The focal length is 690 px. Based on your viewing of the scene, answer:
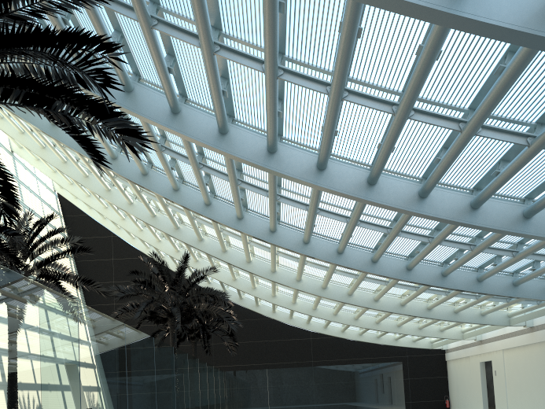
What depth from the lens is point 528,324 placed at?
78.7 feet

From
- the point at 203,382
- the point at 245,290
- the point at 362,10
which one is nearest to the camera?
the point at 362,10

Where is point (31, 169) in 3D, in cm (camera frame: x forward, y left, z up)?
(3473, 1189, 165)

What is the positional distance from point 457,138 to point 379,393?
1046 inches

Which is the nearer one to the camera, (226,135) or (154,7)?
(154,7)

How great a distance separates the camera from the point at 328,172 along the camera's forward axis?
42.0 ft

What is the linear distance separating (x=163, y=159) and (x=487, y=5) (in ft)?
35.8

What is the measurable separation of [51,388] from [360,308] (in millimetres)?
20862

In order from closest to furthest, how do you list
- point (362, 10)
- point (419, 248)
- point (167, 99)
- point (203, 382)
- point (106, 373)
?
point (362, 10), point (106, 373), point (167, 99), point (419, 248), point (203, 382)

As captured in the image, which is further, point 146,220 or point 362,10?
point 146,220

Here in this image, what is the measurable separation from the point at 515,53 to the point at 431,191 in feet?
15.4

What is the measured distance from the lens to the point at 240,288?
3055cm

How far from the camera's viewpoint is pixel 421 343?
35.8 meters

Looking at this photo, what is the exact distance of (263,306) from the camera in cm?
3638

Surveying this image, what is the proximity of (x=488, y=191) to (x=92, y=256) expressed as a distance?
29.5 metres

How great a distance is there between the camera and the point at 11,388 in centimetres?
637

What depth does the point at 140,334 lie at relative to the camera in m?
13.0

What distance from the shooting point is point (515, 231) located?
41.0ft

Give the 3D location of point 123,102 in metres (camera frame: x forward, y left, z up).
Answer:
(13.17, 2.74, 1.82)

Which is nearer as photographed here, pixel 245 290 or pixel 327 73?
pixel 327 73

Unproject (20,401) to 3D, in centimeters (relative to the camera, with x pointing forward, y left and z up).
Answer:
(656, 250, -193)

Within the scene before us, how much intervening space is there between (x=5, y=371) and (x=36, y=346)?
924 millimetres

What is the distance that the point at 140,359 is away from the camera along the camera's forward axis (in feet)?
41.8
